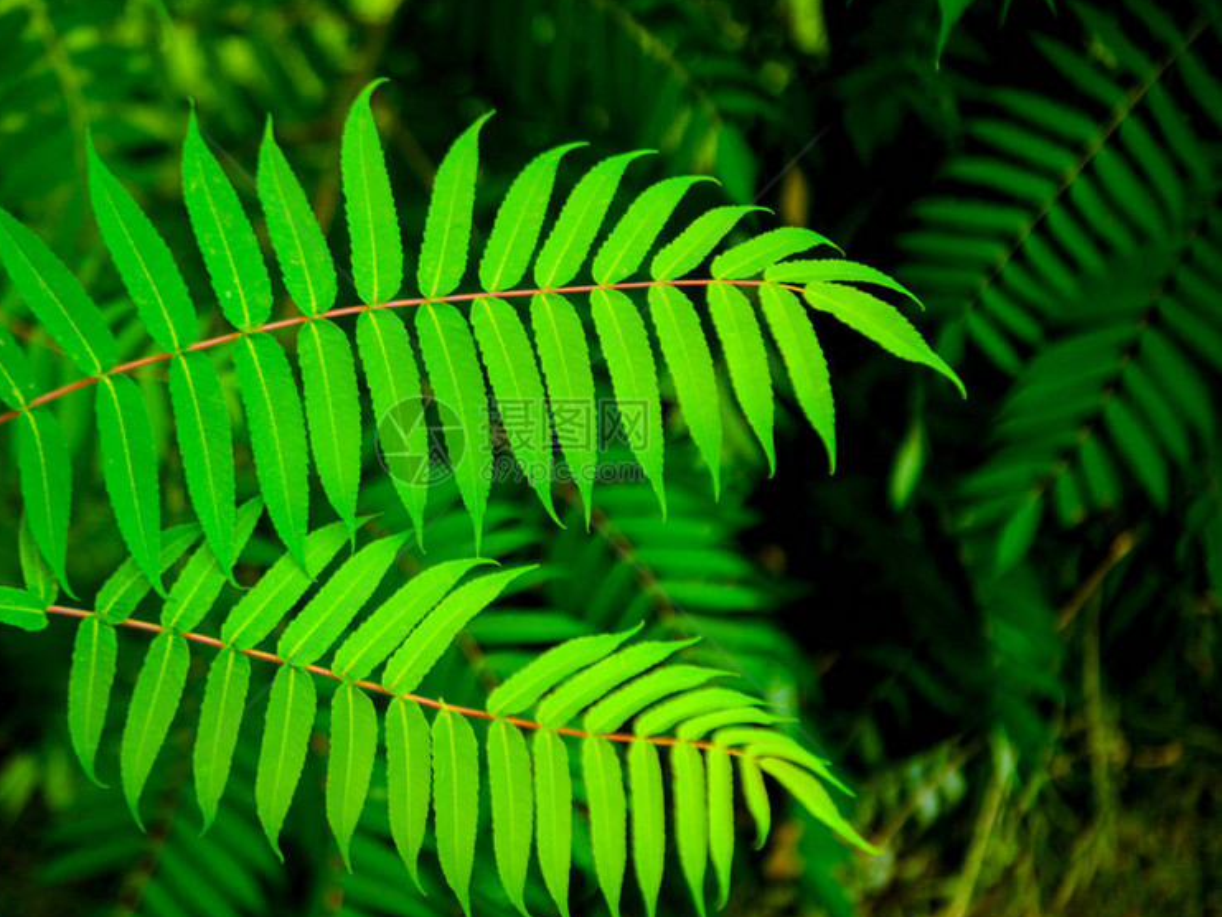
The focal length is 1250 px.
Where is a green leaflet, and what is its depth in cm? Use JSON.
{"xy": [457, 404], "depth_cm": 44.4}
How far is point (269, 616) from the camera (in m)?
0.46
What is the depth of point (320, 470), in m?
0.43
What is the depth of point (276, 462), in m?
0.43
